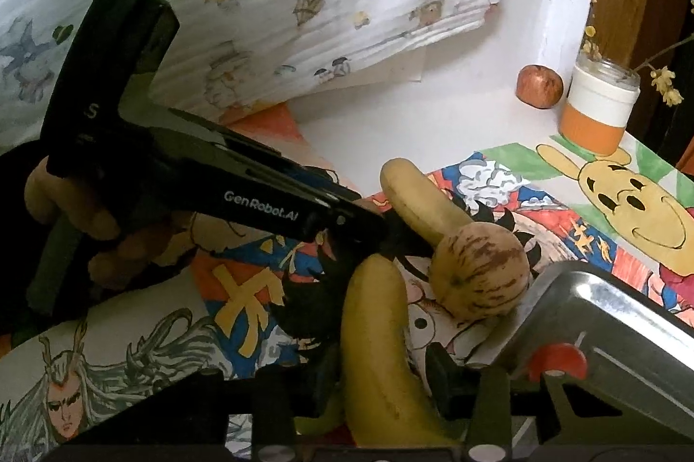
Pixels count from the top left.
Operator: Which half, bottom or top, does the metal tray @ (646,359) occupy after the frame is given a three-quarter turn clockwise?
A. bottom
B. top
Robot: B.
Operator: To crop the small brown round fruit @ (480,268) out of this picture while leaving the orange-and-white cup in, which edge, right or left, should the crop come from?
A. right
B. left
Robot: B.
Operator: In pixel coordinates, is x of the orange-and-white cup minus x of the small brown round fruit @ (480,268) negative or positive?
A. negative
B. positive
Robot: B.
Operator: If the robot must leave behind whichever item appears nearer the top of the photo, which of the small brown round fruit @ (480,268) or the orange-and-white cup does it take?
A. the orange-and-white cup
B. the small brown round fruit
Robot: B.
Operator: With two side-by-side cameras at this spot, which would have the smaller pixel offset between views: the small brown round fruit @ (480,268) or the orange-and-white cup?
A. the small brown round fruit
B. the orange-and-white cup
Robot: B.
